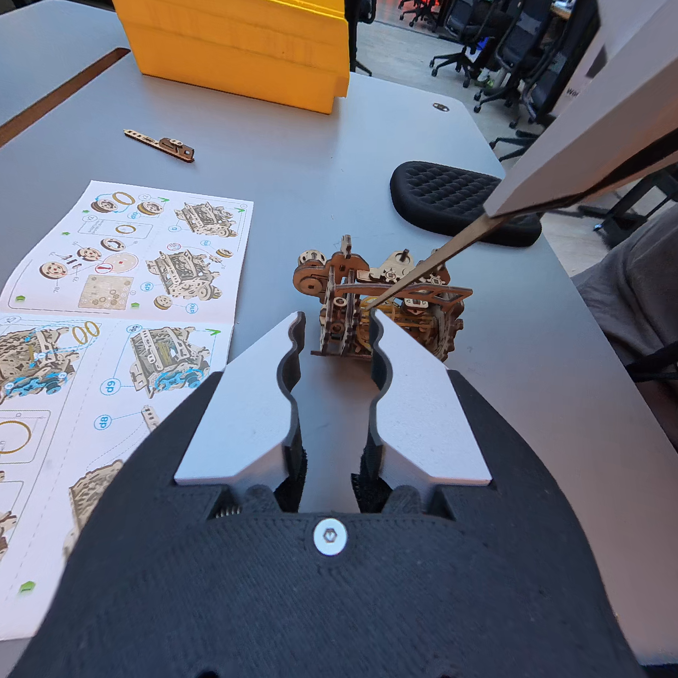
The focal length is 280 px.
1. Which of the spot at pixel (440, 488) and the spot at pixel (106, 364) is at the front, depth-wise?
The spot at pixel (440, 488).
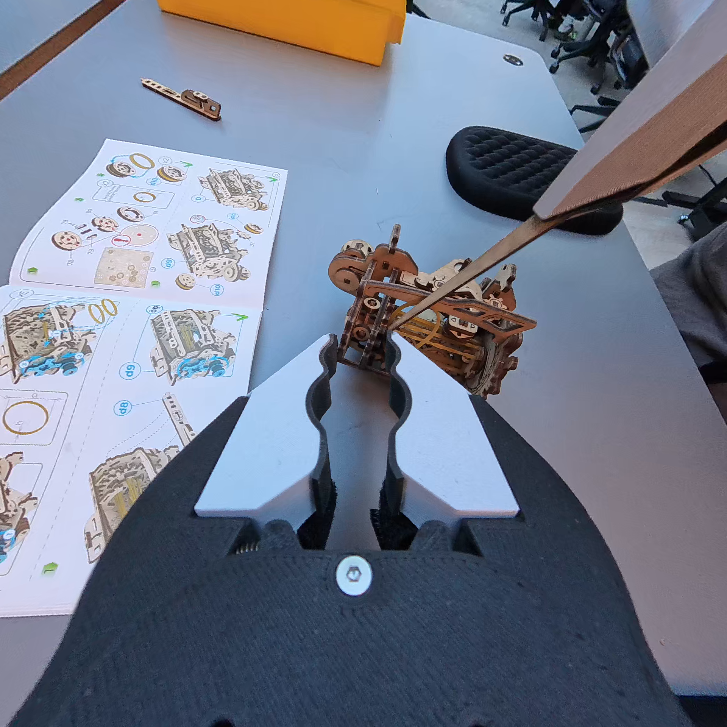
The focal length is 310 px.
2. Which of the spot at pixel (587, 48) and the spot at pixel (233, 696) is at the front, depth-wise?
The spot at pixel (233, 696).
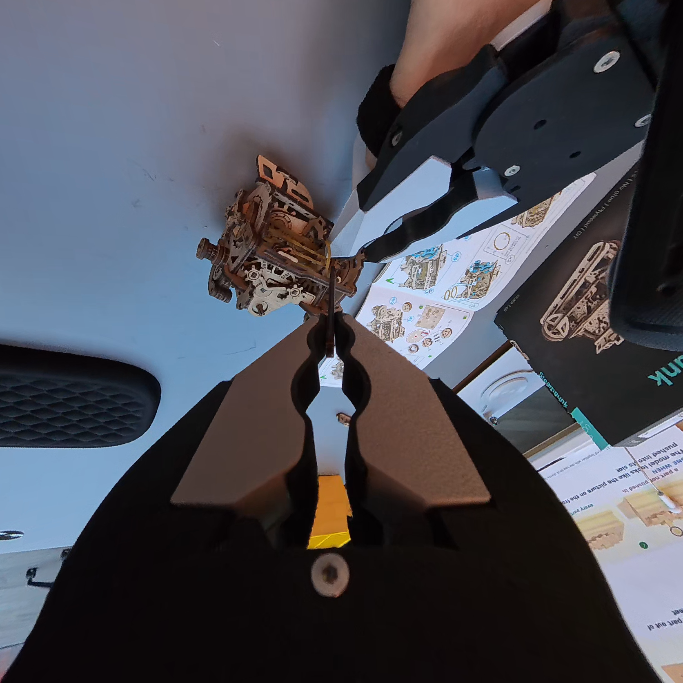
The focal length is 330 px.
3. Which of the spot at pixel (459, 611) and the spot at pixel (664, 4) is at the front, depth-wise?
The spot at pixel (459, 611).
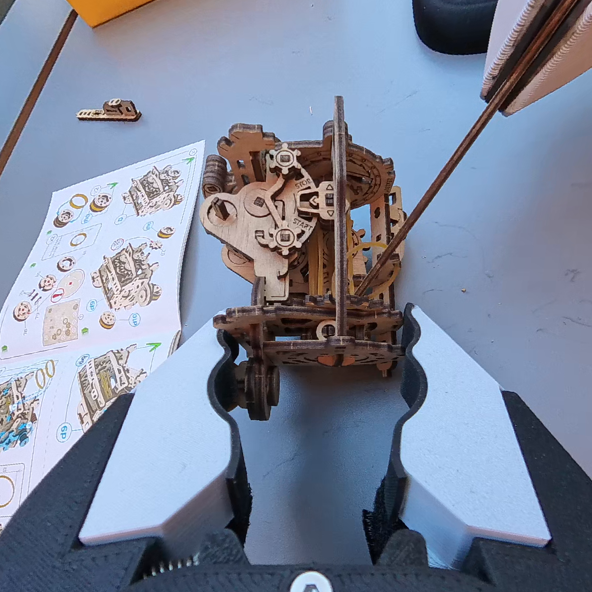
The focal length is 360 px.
4. Which of the spot at pixel (356, 407) and the spot at pixel (508, 77) is at the front, depth-wise?
The spot at pixel (508, 77).
